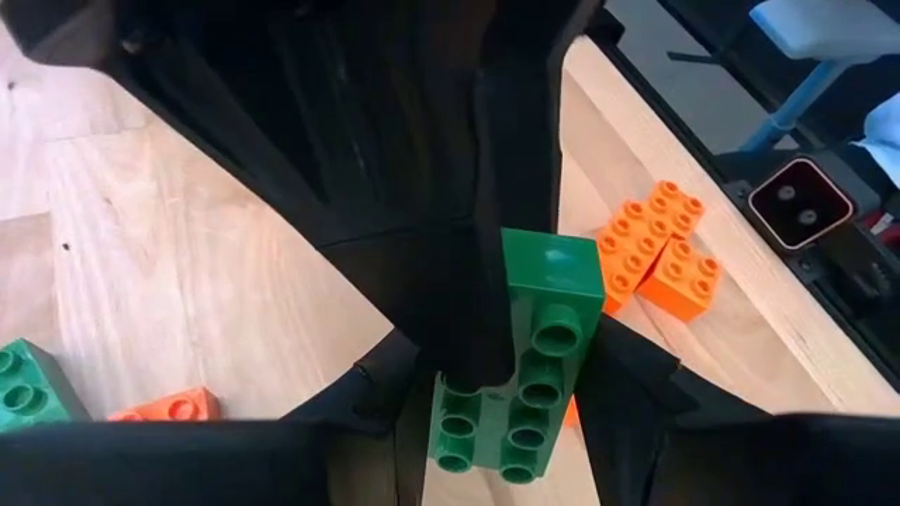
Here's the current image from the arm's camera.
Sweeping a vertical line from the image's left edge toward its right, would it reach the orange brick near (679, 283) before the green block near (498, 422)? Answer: no
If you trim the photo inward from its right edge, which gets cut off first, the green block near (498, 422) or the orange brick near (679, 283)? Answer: the orange brick
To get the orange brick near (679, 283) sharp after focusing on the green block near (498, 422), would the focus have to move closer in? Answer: no
